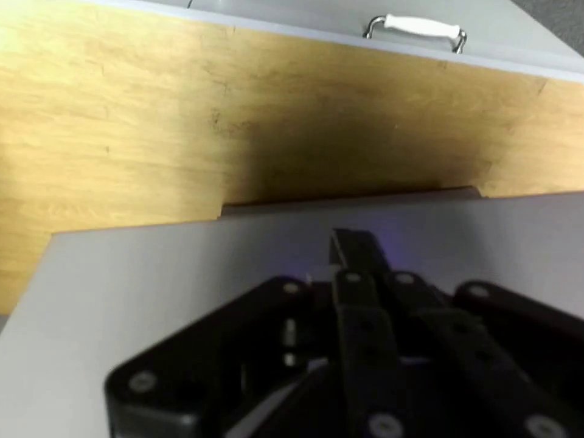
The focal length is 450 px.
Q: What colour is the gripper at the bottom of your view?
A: The gripper is black.
Q: checking depth order, point [68, 48] or point [188, 196] nearer the camera?
A: point [68, 48]
Q: Is the handle at [421, 27] less than 0.99 m away from where the picture was taken?
A: yes
Q: Which is farther out, point [281, 193] or point [372, 263]?
A: point [281, 193]
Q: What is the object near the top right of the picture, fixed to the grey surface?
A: A handle with metal ends
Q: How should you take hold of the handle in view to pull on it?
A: Close your fingers around its middle grip and pull steadily, without jerking it.
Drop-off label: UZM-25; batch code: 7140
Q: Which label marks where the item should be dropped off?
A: The item should go to the drop-off labelled UZM-25.
